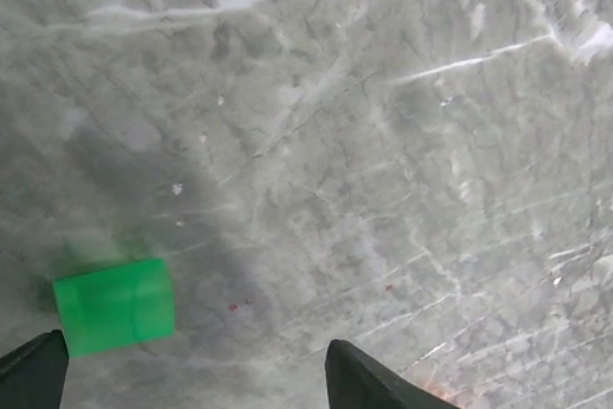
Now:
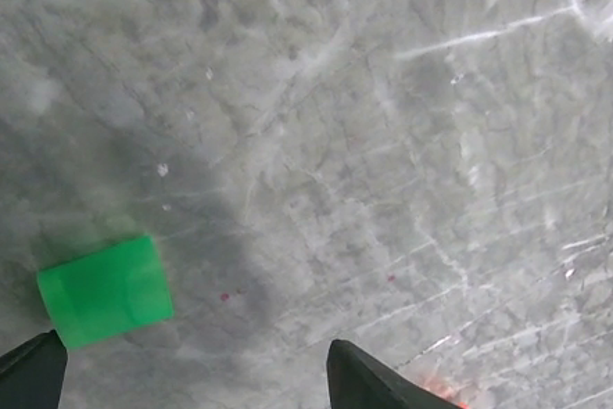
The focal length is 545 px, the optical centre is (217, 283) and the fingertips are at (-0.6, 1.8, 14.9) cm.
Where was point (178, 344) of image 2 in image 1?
[189, 353]
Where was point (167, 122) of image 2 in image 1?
[182, 145]
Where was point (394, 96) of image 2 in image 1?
[389, 118]
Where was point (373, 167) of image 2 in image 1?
[370, 183]
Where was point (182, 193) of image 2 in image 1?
[194, 210]
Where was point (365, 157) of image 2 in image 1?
[363, 174]
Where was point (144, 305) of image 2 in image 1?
[153, 317]
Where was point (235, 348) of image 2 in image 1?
[242, 356]
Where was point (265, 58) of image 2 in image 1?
[271, 86]
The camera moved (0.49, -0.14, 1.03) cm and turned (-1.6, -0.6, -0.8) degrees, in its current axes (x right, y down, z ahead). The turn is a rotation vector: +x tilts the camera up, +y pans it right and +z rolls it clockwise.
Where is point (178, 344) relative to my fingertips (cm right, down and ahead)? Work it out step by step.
Match in image 1: (189, 353)
Lens distortion: small
Corrected for the turn = (189, 353) rotated by (1.6, 0.6, 0.8) degrees = (194, 337)
Shift in x = 194 - 178 = 16 px
Pixels from centre = 194 - 217 = -23 px
Depth = (focal length * move right - pixels from centre * move ahead) / shift = (545 * 0.49 - (-23) * 1.03) / 16 = (267.05 - (-23.69)) / 16 = 290.74 / 16 = 18.2 cm
Right of the camera = (x - centre x) * depth / focal length = (178 - 217) * 18.2 / 545 = -1.3 cm
Down from the camera = (y - centre y) * depth / focal length = (344 - 283) * 18.2 / 545 = 2.0 cm
Offset = (right, down, depth) - fingertips = (-1.3, 2.0, 18.2) - (-0.6, 1.8, 14.9) = (-0.7, 0.2, 3.3) cm
Would closing now pinch that exact spot? no
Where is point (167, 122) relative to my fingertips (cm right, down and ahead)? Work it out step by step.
Match in image 1: (182, 145)
Lens distortion: small
Corrected for the turn = (182, 145) rotated by (1.6, 0.6, 0.8) degrees = (190, 128)
Shift in x = 190 - 167 = 23 px
Pixels from centre = 190 - 217 = -27 px
Depth = (focal length * move right - pixels from centre * move ahead) / shift = (545 * 0.49 - (-27) * 1.03) / 23 = (267.05 - (-27.81)) / 23 = 294.86 / 23 = 12.8 cm
Right of the camera = (x - centre x) * depth / focal length = (167 - 217) * 12.8 / 545 = -1.2 cm
Down from the camera = (y - centre y) * depth / focal length = (122 - 283) * 12.8 / 545 = -3.8 cm
Offset = (right, down, depth) - fingertips = (-1.2, -3.8, 12.8) - (-0.6, 1.8, 14.9) = (-0.6, -5.6, -2.1) cm
Would closing now pinch that exact spot? no
